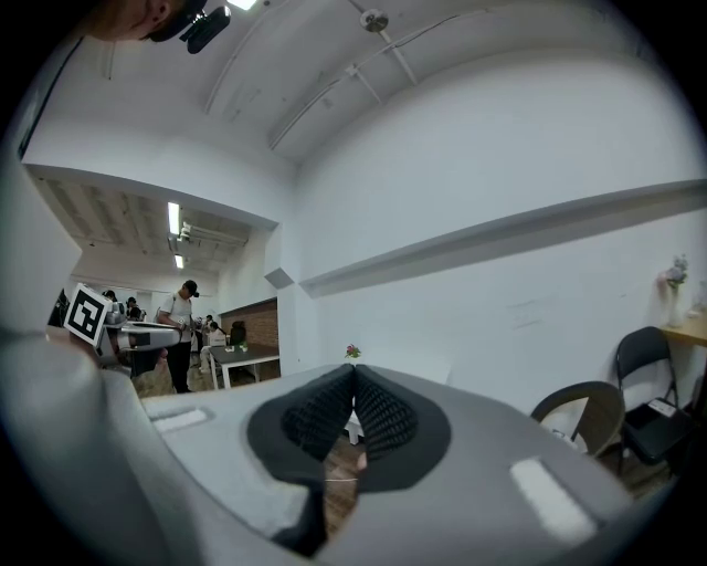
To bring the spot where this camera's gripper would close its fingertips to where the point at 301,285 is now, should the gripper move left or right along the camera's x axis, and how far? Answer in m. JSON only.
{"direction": "left", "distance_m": 0.543}

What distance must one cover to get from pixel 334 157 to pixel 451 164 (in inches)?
49.14

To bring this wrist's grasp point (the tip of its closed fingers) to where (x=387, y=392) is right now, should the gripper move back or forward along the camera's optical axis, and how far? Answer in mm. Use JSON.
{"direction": "back", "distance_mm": 31}

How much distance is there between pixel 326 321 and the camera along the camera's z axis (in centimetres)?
154.6

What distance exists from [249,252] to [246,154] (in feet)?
6.816

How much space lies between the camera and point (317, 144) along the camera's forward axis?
175.1 cm

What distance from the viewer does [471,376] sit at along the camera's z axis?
0.762m

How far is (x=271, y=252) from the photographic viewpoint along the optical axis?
1724 millimetres

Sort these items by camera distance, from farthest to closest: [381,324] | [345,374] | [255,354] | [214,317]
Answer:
1. [214,317]
2. [255,354]
3. [381,324]
4. [345,374]

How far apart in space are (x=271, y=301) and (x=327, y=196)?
1739mm

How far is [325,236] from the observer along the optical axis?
142.5 cm

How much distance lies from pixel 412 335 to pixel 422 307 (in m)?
0.192

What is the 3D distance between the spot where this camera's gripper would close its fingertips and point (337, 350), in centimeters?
143.1

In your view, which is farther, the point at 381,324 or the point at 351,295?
the point at 351,295

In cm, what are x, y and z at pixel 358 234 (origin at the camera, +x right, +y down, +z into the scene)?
(2.8, -34.8, 118.3)

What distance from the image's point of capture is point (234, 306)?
348.3 cm

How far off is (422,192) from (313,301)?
4.540 ft

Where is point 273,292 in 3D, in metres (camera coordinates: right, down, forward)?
(-1.081, 0.130, 2.086)

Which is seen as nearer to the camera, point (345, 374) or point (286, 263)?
point (345, 374)

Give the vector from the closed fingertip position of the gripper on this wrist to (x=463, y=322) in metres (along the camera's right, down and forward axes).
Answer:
(0.627, 0.173, 0.734)

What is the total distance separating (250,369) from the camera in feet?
9.967

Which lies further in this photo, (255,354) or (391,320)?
(255,354)

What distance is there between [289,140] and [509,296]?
8.671 ft

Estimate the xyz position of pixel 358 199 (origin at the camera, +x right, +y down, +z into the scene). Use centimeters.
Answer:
(3.0, -65.2, 122.6)

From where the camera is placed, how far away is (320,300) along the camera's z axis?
64.22 inches

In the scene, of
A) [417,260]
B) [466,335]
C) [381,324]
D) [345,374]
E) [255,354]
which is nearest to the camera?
[345,374]

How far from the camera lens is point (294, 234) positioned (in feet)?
5.693
